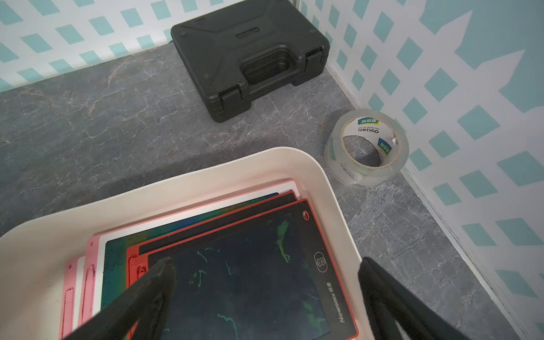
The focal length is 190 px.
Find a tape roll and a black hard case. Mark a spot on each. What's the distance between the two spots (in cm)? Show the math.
Tape roll: pixel (365, 123), depth: about 29.7 cm
Black hard case: pixel (250, 47), depth: about 32.2 cm
Offset in the image plane: about 22.1 cm
Depth offset = 32.2 - 29.7 = 2.5 cm
Distance = sqrt(offset in the image plane^2 + depth offset^2) = sqrt(22.1^2 + 2.5^2) = 22.2 cm
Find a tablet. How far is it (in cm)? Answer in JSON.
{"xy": [259, 285], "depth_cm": 21.8}
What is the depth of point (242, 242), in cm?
23.7
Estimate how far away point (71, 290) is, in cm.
23.5
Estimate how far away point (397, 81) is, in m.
0.311
